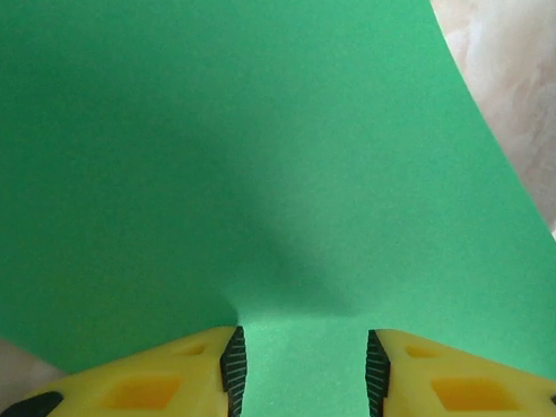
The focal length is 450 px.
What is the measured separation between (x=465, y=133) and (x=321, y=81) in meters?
0.051

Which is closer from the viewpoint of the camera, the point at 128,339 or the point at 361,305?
the point at 128,339

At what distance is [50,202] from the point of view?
64 millimetres

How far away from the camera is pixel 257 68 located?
0.242ft

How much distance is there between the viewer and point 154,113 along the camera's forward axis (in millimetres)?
67

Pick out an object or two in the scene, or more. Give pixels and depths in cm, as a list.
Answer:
- sheet [232, 115]: 7.4 cm

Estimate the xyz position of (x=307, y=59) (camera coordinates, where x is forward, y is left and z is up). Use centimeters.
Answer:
(7.8, -0.5, 2.7)

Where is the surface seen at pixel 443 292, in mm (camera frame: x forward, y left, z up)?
(132, -50, -25)

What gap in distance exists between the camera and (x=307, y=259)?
96 mm

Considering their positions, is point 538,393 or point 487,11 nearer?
point 538,393

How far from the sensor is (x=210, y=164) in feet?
0.248

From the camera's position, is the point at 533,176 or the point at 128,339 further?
the point at 533,176

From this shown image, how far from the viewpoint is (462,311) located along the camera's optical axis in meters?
0.142

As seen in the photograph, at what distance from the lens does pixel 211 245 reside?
0.269 feet

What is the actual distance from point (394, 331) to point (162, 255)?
46 millimetres

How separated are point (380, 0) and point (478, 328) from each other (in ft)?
0.385

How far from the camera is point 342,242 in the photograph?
0.330 ft
